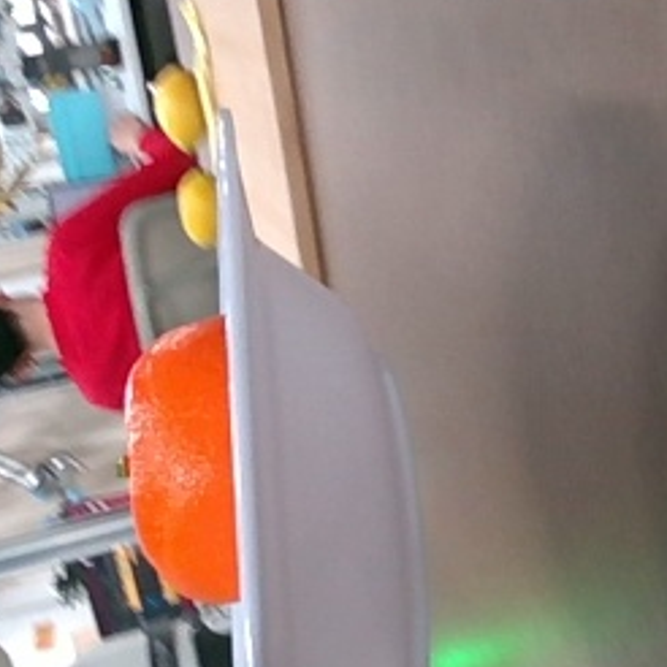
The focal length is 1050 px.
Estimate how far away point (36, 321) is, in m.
2.035
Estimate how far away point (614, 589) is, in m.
0.389
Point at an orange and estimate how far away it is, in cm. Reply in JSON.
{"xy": [183, 462], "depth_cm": 22.2}
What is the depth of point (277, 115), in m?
0.724
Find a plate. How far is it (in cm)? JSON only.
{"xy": [324, 486], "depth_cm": 17.4}
